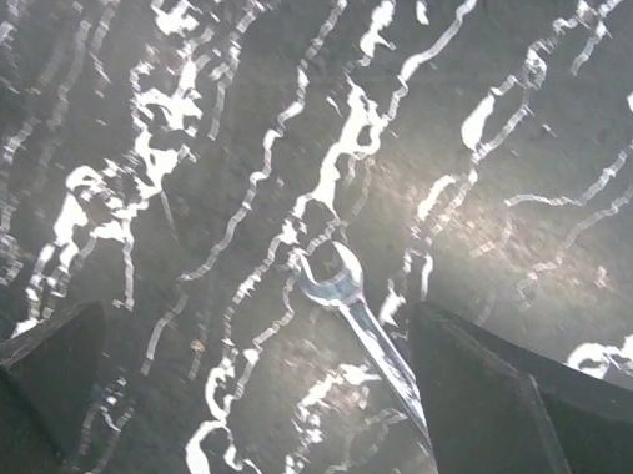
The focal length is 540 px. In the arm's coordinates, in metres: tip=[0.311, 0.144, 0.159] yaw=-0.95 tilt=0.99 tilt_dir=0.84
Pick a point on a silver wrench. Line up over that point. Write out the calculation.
Silver wrench: at (336, 293)
Going straight down, the gripper lands at: (328, 297)
Gap right in the image ≈ 0.004 m
Gap up in the image ≈ 0.002 m
Image right, in the arm's axes = (cos(yaw), sin(yaw)) = (cos(-0.95), sin(-0.95)) = (0.582, -0.813)
Image up, in the arm's axes = (-sin(yaw), cos(yaw)) = (0.813, 0.582)
Move = gap right * image right + gap up * image up = 0.004 * (0.582, -0.813) + 0.002 * (0.813, 0.582) = (0.004, -0.002) m
Goal = tip + move = (0.311, 0.144) + (0.004, -0.002) = (0.315, 0.142) m
Length of the move = sqrt(0.004^2 + (-0.002)^2) = 0.004 m
Already lined up (within 0.02 m)? 0.004 < 0.02, so yes
